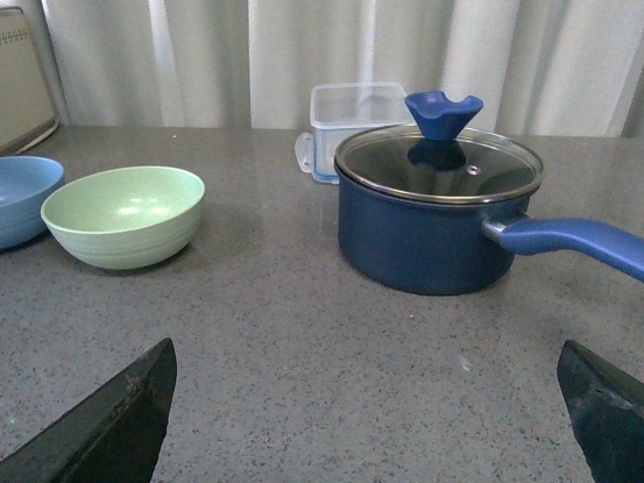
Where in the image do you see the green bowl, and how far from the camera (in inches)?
[126, 212], 18 inches
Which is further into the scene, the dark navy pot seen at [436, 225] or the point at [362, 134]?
Checking the dark navy pot seen at [436, 225] against the point at [362, 134], the farther from the camera turns out to be the point at [362, 134].
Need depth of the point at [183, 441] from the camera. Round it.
From the look of it, the point at [183, 441] is 10 inches from the camera.
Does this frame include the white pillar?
no
